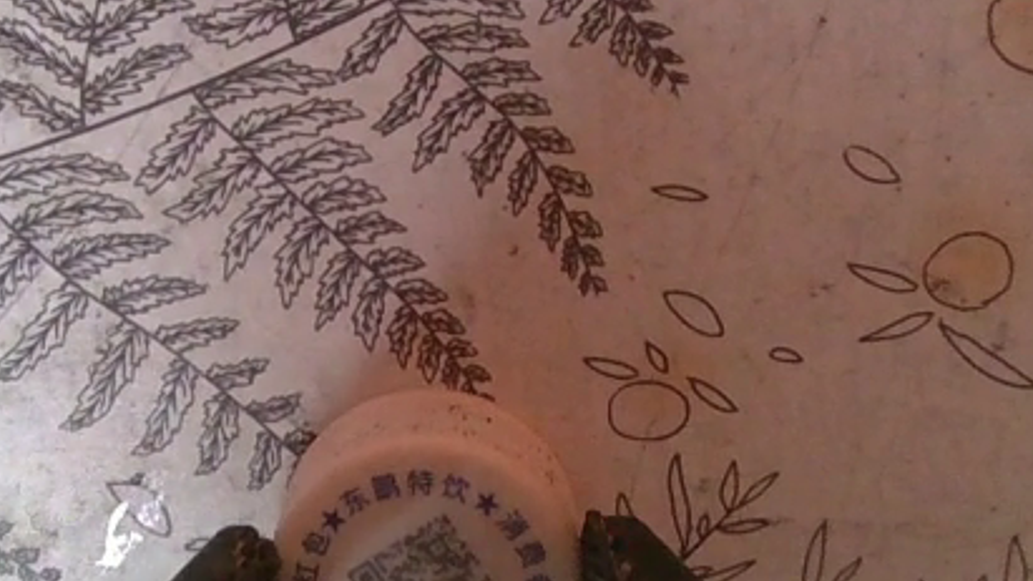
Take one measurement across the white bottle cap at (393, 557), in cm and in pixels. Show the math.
Actual span ~ 2.7 cm
Edge pixels: (282, 557), (576, 557)
Apparent span = 576 - 282 = 294 px
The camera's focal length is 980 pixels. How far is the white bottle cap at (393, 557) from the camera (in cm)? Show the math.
Distance = focal length * actual span / apparent span = 980 * 2.7 / 294 = 9.0 cm
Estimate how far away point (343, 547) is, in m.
0.089
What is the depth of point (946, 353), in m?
0.096
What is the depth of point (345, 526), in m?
0.088
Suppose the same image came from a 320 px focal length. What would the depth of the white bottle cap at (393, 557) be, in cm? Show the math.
Distance = focal length * actual span / apparent span = 320 * 2.7 / 294 = 2.9 cm
